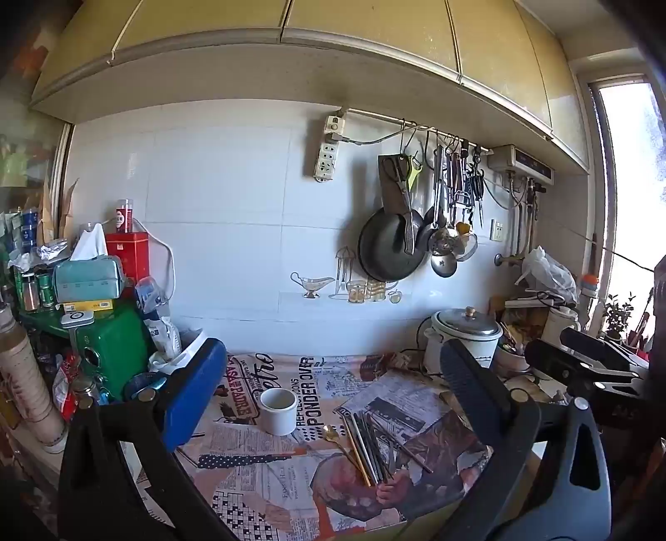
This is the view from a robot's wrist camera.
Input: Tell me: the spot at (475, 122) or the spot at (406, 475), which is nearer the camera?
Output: The spot at (406, 475)
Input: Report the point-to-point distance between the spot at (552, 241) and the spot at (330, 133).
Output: Approximately 1.052 m
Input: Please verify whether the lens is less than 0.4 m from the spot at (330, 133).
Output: No
